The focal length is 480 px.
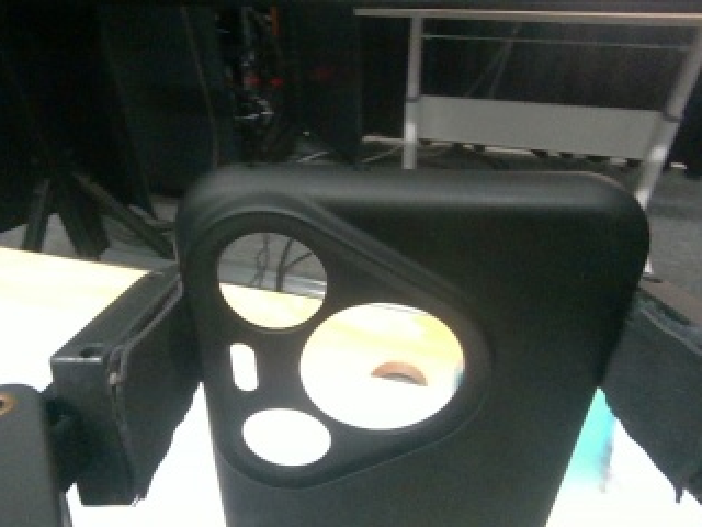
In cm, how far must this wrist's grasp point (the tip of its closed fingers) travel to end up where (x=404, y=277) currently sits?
3.6

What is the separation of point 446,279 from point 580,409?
1.46 inches

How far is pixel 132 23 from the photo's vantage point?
3.909 ft

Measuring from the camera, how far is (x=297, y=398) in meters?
0.09

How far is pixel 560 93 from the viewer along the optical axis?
167.5 cm

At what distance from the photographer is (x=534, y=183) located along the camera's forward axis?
0.07 m

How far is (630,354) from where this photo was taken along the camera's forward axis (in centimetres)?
8.0

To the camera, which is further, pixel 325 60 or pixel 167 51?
pixel 325 60

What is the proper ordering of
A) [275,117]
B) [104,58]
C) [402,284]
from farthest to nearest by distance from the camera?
1. [275,117]
2. [104,58]
3. [402,284]

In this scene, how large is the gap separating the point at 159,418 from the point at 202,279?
2.3 cm

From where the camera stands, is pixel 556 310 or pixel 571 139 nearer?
pixel 556 310

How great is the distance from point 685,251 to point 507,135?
0.68 m

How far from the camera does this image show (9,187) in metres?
1.36

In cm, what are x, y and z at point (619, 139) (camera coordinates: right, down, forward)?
(83.0, -38.4, 147.4)

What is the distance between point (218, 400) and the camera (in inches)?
3.50

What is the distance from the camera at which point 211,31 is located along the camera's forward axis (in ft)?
4.25

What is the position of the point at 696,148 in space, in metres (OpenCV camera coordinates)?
(1.331, -0.445, 1.837)

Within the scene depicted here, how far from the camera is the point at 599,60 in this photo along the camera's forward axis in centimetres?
158.2

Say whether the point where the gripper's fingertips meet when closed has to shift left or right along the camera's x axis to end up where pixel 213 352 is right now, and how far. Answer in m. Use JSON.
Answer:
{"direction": "left", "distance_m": 0.032}

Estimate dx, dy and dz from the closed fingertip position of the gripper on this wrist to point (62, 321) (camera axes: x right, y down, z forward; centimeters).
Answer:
(-27.8, 4.8, 32.9)

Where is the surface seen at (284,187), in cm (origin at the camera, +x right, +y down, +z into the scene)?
(-1.0, -1.2, 7.4)

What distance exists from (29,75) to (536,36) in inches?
59.62

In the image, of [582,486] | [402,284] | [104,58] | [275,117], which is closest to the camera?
[402,284]

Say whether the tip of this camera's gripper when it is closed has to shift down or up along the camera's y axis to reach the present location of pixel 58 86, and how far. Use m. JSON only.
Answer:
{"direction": "up", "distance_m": 0.491}

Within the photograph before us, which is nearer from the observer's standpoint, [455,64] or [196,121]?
[196,121]

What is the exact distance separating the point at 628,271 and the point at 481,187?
0.091ft

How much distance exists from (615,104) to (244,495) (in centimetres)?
193.8
